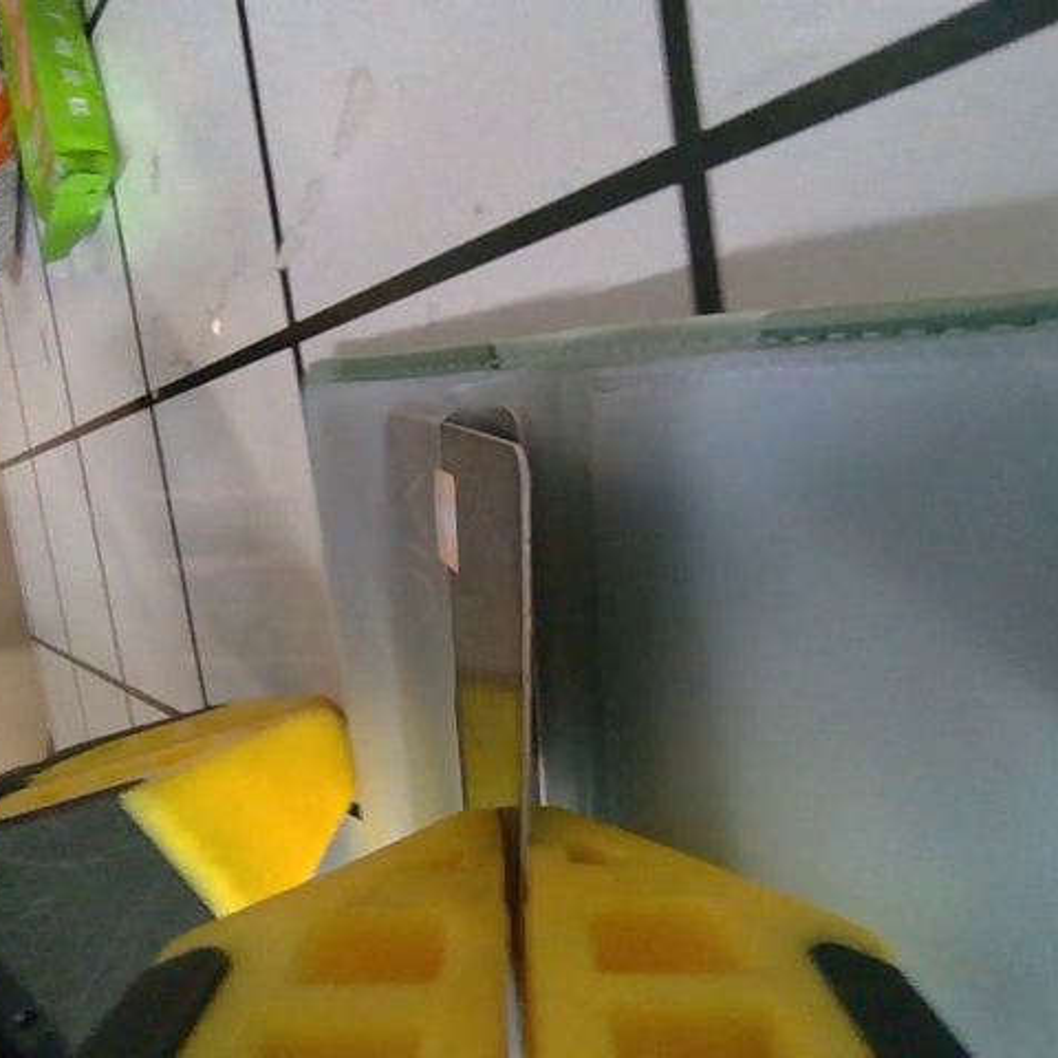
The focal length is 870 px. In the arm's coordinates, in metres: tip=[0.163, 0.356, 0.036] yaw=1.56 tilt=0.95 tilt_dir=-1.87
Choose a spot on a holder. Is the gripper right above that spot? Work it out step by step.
Holder: pixel (893, 662)
Spot straight below the gripper: (630, 806)
Gap right in the picture ≈ 0.030 m
Gap up in the picture ≈ 0.027 m
Picture right, in the arm's axes = (cos(yaw), sin(yaw)) = (cos(1.56), sin(1.56)) = (0.011, 1.000)
Picture up, in the arm's axes = (-sin(yaw), cos(yaw)) = (-1.000, 0.011)
Move = gap right × picture right + gap up × picture up = 0.030 × (0.011, 1.000) + 0.027 × (-1.000, 0.011) = (-0.027, 0.030) m
Goal = tip + move = (0.163, 0.356) + (-0.027, 0.030) = (0.136, 0.386) m
Distance to move = √((-0.027)² + 0.030²) = 0.040 m
Lined up (within 0.02 m)? 0.040 ≥ 0.02, so no
